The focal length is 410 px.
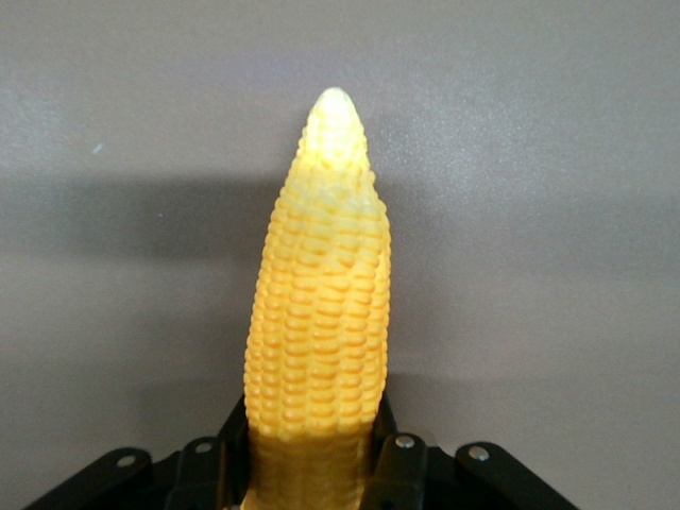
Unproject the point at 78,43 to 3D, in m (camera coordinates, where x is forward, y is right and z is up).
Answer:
(0.134, -0.087, 0.070)

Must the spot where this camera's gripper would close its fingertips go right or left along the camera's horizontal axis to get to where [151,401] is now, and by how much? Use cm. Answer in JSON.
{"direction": "left", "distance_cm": 6.3}

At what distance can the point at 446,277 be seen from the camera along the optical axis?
14.8cm

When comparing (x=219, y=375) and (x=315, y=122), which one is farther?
(x=219, y=375)

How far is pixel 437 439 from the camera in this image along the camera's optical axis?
16.1cm

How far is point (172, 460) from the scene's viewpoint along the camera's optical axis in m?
0.117

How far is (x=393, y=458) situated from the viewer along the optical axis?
10.5 centimetres

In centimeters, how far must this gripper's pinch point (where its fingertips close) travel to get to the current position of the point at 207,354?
4.7

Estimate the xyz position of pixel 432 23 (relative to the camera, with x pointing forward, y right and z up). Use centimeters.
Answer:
(13.2, 2.9, 7.6)

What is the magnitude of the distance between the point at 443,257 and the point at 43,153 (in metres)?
0.144

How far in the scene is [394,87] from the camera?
136 mm

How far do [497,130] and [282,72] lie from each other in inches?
2.94

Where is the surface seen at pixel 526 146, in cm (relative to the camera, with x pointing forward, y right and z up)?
(13.9, 6.3, 3.8)

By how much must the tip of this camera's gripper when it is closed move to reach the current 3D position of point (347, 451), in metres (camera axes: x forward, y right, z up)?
(-0.046, 0.012, 0.004)

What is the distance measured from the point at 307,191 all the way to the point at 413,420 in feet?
0.325

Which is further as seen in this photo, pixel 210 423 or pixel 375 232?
pixel 210 423

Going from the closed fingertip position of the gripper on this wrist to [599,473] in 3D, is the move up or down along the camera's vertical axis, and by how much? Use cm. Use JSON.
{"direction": "down", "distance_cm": 2.6}

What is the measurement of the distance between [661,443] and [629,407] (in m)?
0.021

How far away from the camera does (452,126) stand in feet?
0.454

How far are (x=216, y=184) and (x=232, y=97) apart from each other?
0.030 meters

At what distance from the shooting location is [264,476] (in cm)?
11.9

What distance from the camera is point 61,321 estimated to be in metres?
0.151

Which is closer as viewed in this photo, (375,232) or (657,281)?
(375,232)

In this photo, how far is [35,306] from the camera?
5.90 inches

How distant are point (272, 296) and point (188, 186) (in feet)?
0.182
